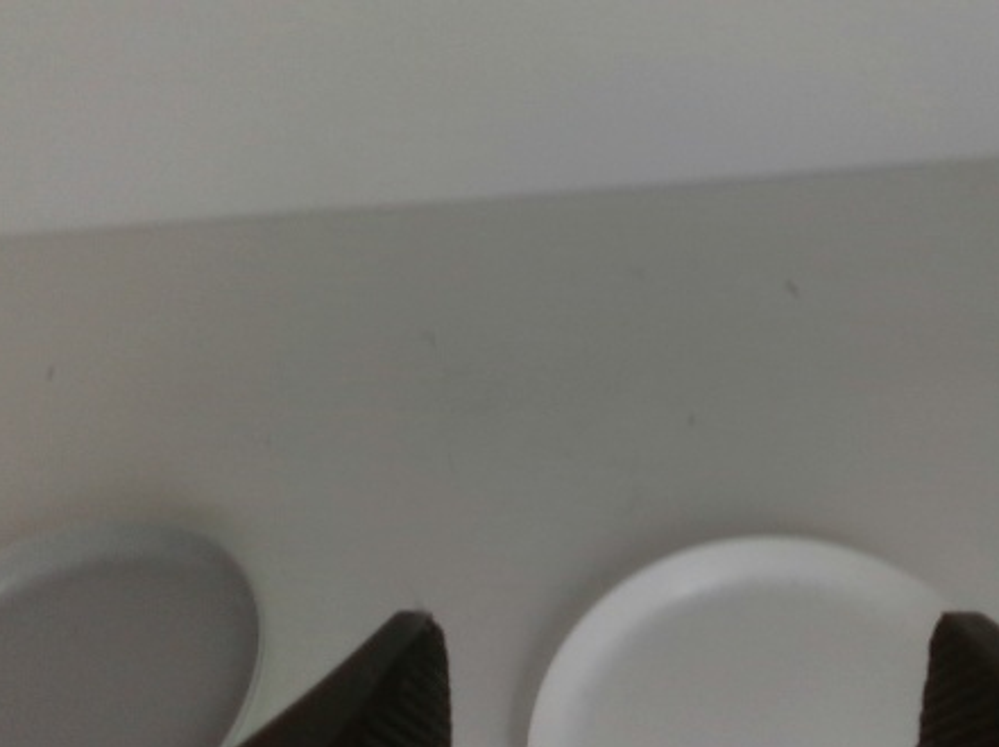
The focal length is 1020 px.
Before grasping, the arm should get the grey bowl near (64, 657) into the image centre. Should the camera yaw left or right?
left
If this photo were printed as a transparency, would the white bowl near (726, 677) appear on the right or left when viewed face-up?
right
